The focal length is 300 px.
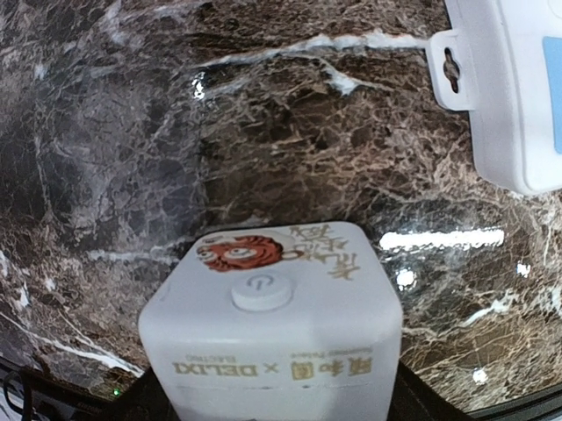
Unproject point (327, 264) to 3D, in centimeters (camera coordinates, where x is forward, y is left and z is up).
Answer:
(7.6, -1.4, -1.4)

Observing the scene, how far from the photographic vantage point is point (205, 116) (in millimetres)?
95

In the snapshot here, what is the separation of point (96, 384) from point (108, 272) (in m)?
0.097

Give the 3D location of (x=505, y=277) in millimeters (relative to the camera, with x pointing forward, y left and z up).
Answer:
(102, -101, -29)

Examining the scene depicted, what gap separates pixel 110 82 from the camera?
0.094 metres

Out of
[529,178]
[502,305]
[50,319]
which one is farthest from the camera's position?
[50,319]

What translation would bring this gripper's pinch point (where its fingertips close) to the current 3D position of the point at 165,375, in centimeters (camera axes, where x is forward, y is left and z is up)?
(-3.0, 2.9, 1.4)

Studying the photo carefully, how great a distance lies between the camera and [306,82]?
8.9cm

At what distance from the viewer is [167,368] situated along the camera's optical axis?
0.202ft

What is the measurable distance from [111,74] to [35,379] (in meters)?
0.232

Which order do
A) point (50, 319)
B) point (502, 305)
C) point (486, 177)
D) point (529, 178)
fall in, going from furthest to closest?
1. point (50, 319)
2. point (502, 305)
3. point (486, 177)
4. point (529, 178)

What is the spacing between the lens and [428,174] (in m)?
0.094

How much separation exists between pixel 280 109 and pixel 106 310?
120 mm

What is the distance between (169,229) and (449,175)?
104 millimetres

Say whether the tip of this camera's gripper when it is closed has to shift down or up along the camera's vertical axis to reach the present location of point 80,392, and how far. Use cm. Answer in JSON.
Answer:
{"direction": "down", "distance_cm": 7.2}

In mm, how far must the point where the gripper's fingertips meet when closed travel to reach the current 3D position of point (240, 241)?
46

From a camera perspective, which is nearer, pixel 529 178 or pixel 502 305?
pixel 529 178

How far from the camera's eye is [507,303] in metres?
0.106

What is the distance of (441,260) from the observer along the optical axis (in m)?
0.103

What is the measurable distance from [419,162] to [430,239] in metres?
0.029

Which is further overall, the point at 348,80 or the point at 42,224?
the point at 42,224

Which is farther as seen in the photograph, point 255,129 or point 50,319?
point 50,319

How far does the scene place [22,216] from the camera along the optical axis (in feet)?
0.377

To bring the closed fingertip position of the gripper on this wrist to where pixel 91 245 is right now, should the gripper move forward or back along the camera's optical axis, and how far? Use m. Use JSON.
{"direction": "forward", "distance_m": 0.022}

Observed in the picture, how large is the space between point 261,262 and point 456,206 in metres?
0.073

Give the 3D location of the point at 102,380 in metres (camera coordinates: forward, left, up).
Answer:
(0.144, 0.105, -0.103)

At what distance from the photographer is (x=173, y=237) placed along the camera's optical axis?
0.358ft
